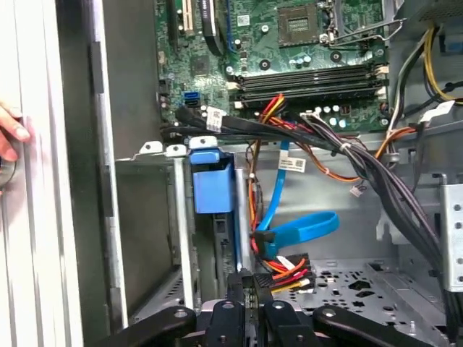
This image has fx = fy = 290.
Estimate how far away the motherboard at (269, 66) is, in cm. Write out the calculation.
Real span ≈ 23.7 cm
Edges: (159, 66), (383, 66)
Apparent span = 383 − 159 = 224 px
Depth = focal length × real span ÷ apparent span = 290 × 23.7 ÷ 224 = 30.7 cm
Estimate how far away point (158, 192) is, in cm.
30.9
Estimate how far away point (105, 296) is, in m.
0.172
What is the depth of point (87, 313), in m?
0.174
